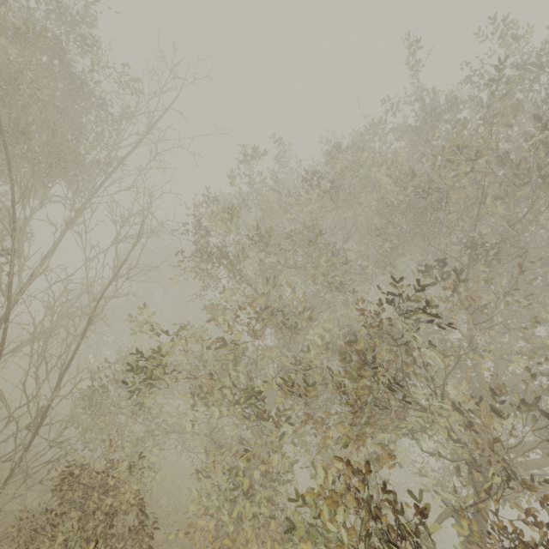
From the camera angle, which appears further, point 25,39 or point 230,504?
point 25,39

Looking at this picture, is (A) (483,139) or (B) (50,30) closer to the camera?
(A) (483,139)

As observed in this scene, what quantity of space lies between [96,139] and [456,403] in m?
12.5

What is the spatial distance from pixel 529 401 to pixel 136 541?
8.82 m

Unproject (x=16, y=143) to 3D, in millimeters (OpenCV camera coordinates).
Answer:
(-6155, -3124, 6555)

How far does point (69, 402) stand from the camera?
17125 millimetres

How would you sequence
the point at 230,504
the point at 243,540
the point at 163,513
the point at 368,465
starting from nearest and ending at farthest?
the point at 368,465 → the point at 243,540 → the point at 230,504 → the point at 163,513

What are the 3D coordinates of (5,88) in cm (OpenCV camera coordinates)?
(-624, -431, 637)

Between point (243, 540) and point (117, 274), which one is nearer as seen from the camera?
point (243, 540)

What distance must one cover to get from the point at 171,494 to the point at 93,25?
51.7 feet

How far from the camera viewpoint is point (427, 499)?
55.1 ft

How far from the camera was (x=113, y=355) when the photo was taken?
69.6 ft

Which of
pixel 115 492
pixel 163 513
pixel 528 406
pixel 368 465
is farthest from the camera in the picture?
pixel 163 513

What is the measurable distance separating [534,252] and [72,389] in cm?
1153

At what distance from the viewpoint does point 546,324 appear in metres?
6.79

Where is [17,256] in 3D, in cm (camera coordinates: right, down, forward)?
(-613, -42, 655)

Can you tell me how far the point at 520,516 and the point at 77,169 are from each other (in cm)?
1122

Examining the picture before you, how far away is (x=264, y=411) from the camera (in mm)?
4914

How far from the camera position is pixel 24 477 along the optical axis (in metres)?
5.50

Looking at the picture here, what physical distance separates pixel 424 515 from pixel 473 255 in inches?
193

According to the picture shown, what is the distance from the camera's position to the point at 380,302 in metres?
4.02

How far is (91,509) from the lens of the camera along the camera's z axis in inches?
203

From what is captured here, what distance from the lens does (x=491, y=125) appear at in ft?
16.8
